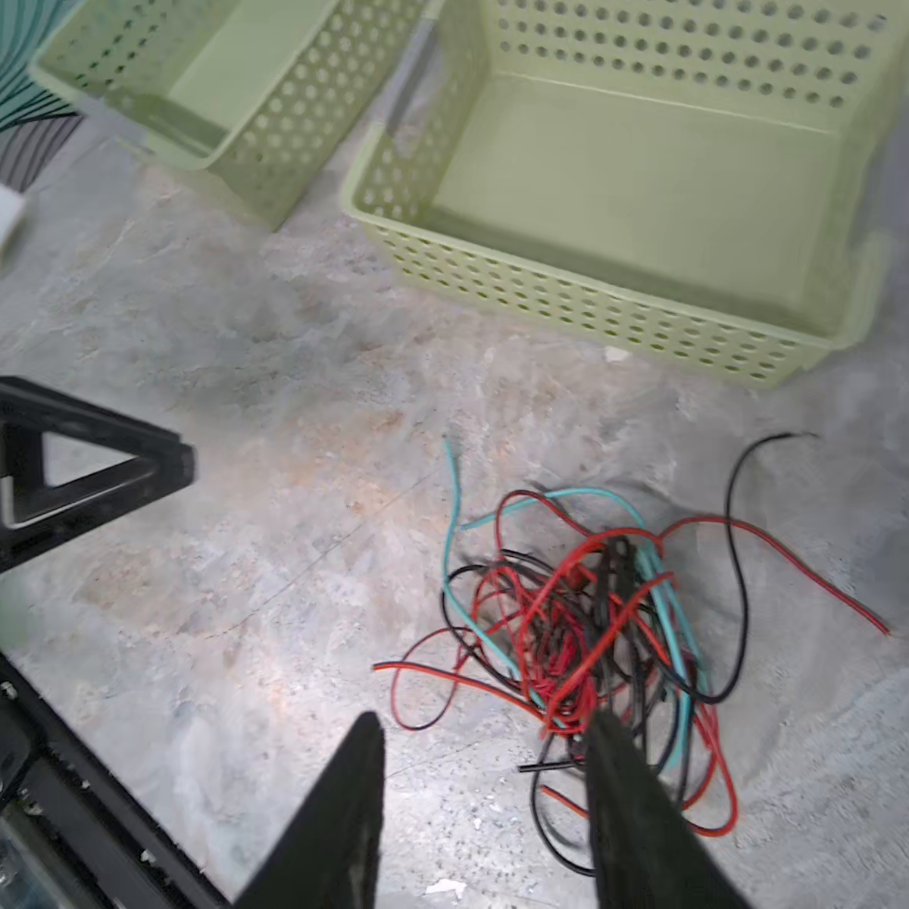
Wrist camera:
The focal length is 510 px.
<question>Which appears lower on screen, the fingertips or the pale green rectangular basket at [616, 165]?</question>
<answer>The fingertips are lower in the 2D image.</answer>
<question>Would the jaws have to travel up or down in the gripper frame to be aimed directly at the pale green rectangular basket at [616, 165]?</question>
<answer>Go up.</answer>
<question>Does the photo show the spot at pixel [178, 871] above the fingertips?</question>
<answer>No.</answer>
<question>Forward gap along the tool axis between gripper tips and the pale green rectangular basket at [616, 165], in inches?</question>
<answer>14.4 in along the approach axis.</answer>
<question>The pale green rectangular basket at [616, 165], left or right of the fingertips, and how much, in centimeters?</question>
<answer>Roughly 10.2 cm right.</answer>
